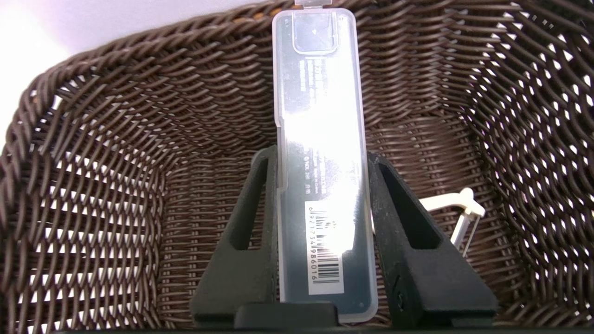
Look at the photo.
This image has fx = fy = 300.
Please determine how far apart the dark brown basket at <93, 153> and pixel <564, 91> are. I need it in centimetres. 26.5 cm
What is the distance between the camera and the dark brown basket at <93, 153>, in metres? 0.195 m
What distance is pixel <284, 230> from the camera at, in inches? 6.0 in
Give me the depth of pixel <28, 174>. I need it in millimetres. 160 mm
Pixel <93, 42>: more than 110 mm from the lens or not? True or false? true
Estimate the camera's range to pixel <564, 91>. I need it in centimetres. 13.6 cm
